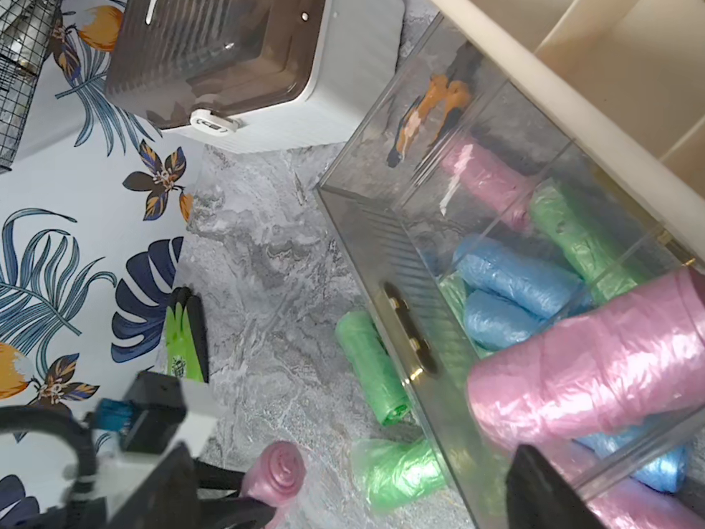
- Suppose we store range-from-camera for the blue roll at pixel (531, 283) and the pink roll at pixel (655, 351). Which gets the minimum of the two ranges, the pink roll at pixel (655, 351) or the blue roll at pixel (531, 283)?
= the pink roll
- If the pink roll at pixel (655, 351) and the blue roll at pixel (531, 283) were towed in a line straight toward the camera, would the pink roll at pixel (655, 351) be in front?
= yes
- Swinging the camera to the left, is the blue roll at pixel (531, 283) lost from view later or earlier than the middle of the current shot?
= earlier
- For a grab at the centre of this view, which way should the robot correct to get the blue roll at pixel (531, 283), right or left?
= right
